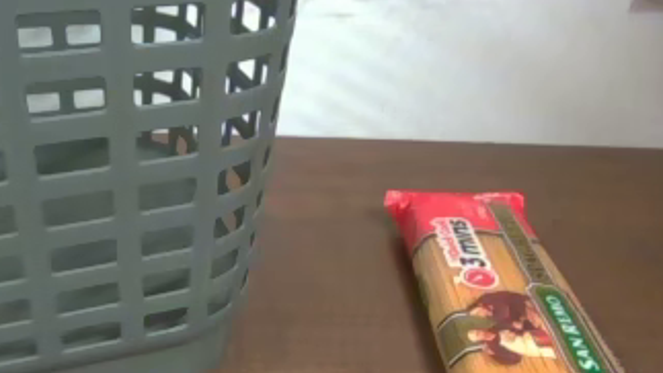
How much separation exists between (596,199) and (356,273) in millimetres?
236

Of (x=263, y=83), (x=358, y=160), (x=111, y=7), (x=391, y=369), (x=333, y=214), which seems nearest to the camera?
(x=111, y=7)

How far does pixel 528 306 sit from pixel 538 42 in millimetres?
317

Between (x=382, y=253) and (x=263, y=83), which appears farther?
(x=382, y=253)

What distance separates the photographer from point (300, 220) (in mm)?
490

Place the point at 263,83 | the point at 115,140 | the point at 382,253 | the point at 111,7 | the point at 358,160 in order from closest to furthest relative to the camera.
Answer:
the point at 111,7 → the point at 115,140 → the point at 263,83 → the point at 382,253 → the point at 358,160

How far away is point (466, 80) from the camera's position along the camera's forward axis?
0.62 m

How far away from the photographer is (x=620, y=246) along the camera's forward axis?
1.643 ft

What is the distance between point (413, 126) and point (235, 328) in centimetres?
32.6

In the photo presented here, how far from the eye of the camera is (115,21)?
0.21m

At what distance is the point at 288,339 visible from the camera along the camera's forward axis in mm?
371

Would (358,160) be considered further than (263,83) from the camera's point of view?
Yes

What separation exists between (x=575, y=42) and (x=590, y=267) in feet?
0.77

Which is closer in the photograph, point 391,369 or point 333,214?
point 391,369

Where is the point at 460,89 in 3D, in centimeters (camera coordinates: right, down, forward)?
(11.4, -8.7, 62.6)

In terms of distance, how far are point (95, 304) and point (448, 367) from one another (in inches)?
7.10

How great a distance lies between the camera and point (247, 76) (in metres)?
0.26

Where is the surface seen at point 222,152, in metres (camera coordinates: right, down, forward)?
(-0.043, -0.013, 0.259)

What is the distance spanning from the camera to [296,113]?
2.031 ft

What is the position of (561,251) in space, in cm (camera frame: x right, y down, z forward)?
(15.8, 4.6, 48.7)

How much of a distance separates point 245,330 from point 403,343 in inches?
3.50

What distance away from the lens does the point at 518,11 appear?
598mm

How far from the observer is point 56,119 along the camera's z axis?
8.50 inches
